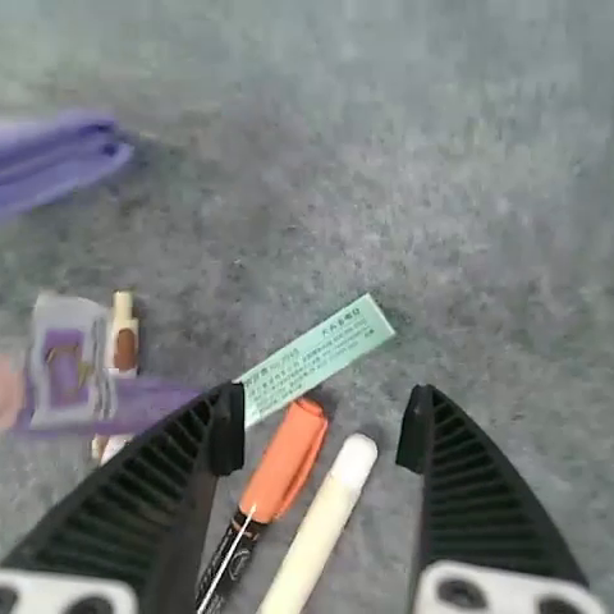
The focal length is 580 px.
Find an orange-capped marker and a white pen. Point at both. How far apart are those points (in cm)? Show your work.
Orange-capped marker: pixel (279, 475), depth ~ 18.6 cm
White pen: pixel (315, 544), depth ~ 18.2 cm
Offset in the image plane ~ 2.3 cm
Depth offset = 18.6 - 18.2 = 0.4 cm
Straight-line distance = sqrt(offset in the image plane**2 + depth offset**2) = sqrt(2.3**2 + 0.4**2) = 2.3 cm
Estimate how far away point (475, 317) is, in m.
0.192
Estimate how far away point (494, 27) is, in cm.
21.1
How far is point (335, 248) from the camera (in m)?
0.206
